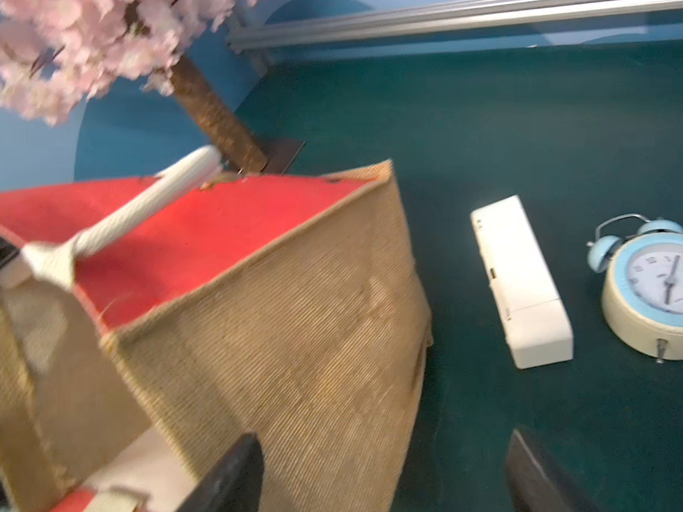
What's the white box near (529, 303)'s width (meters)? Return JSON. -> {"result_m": 0.050}
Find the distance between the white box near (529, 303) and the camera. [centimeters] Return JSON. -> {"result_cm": 30.9}
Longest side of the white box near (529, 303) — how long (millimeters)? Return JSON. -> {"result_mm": 149}
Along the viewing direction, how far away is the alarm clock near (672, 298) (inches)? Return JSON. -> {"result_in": 11.2}
